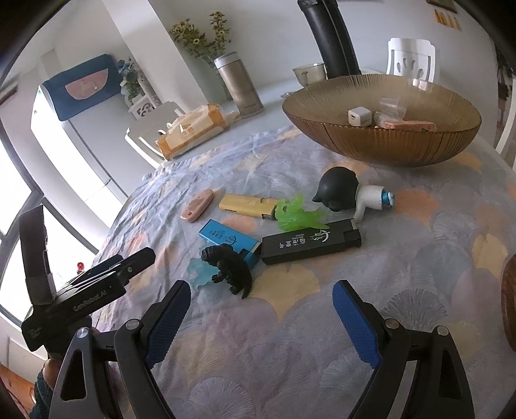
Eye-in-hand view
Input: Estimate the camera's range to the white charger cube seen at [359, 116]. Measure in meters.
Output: about 0.229m
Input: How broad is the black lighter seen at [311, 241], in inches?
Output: about 0.9in
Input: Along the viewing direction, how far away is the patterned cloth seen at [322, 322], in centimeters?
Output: about 12.0cm
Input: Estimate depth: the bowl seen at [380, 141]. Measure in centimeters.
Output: about 12.3cm
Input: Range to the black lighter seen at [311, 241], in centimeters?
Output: about 15.3cm
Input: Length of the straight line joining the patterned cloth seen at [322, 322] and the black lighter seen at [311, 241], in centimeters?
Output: about 6.3cm
